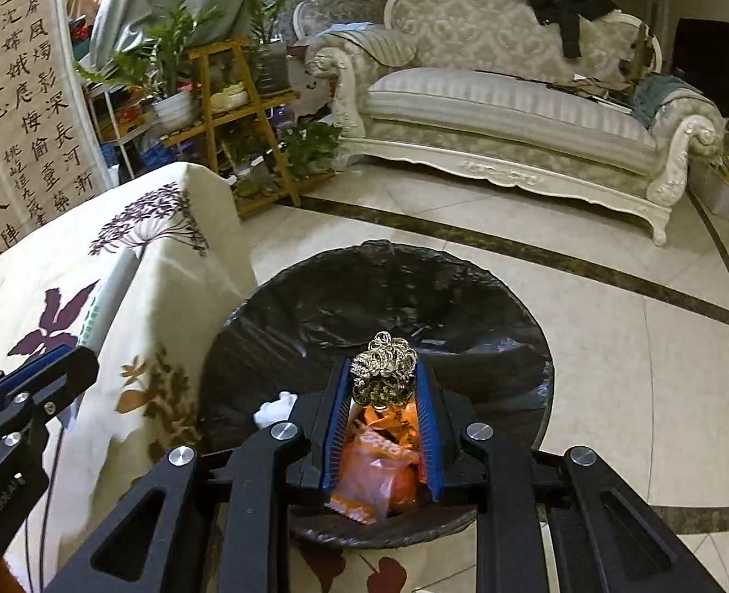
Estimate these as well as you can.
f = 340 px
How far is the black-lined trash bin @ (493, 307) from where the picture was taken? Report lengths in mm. 283
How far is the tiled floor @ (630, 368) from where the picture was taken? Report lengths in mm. 736
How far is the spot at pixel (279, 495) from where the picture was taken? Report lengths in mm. 61
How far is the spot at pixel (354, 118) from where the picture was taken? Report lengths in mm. 1399
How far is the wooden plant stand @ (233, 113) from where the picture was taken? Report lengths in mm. 1030
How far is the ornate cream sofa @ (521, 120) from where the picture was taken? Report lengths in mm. 1056
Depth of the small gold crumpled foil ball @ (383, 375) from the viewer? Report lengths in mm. 113
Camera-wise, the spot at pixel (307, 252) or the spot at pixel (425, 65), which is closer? spot at pixel (307, 252)
